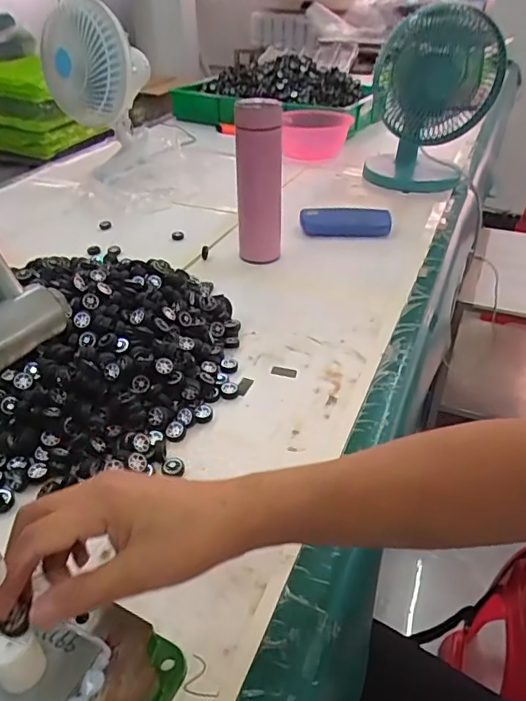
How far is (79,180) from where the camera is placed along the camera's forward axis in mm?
1070

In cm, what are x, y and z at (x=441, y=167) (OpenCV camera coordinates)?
(37.1, -38.1, 111.8)

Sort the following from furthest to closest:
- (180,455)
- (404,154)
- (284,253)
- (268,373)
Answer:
(404,154)
(284,253)
(268,373)
(180,455)

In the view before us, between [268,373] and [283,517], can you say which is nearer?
[283,517]

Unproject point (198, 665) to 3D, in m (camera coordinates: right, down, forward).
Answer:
(-0.042, 0.204, 0.348)

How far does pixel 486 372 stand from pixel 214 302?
1.174 meters

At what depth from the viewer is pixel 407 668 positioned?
527 mm

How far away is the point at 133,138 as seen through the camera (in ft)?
3.655

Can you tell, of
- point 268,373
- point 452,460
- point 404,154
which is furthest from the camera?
point 404,154

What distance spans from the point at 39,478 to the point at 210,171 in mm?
760

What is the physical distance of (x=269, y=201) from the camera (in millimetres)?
777

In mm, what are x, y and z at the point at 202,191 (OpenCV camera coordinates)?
(-120, -313, 1058)

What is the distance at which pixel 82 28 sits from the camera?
0.930 meters

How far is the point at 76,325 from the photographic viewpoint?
543 millimetres

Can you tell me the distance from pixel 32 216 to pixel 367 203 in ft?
2.068

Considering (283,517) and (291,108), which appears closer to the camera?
(283,517)

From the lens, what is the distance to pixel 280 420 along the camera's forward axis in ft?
1.735

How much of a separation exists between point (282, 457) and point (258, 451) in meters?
0.023

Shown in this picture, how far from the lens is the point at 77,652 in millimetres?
317

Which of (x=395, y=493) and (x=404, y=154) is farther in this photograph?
(x=404, y=154)

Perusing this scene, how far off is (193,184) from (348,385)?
641 mm

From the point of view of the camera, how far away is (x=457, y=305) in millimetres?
1301

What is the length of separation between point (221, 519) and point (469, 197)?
978 mm
